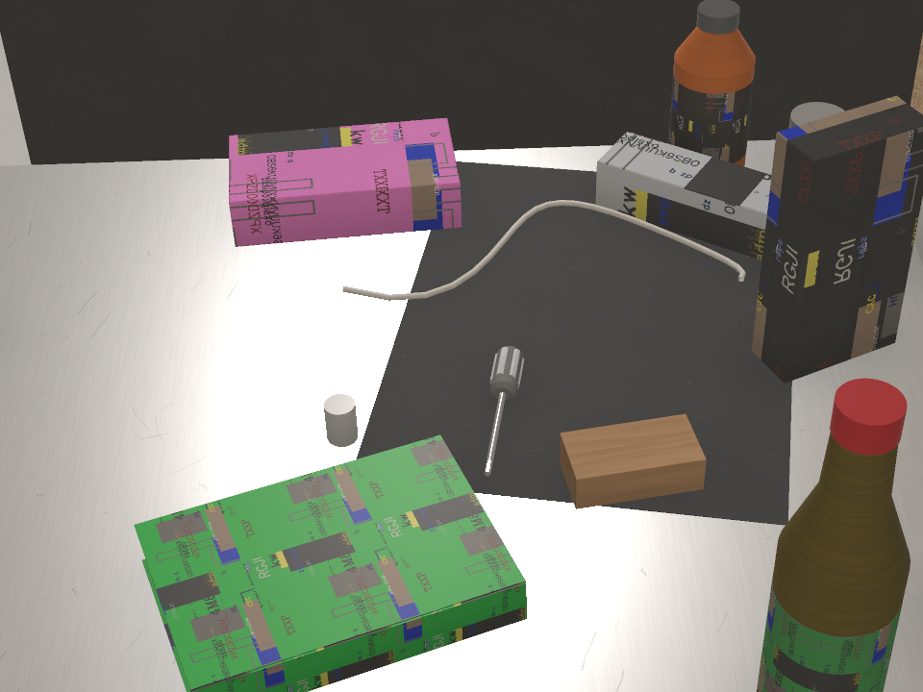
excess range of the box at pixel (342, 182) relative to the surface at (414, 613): 0.303 metres
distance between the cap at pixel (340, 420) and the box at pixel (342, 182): 0.237 metres
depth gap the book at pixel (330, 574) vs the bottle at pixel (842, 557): 0.172 metres
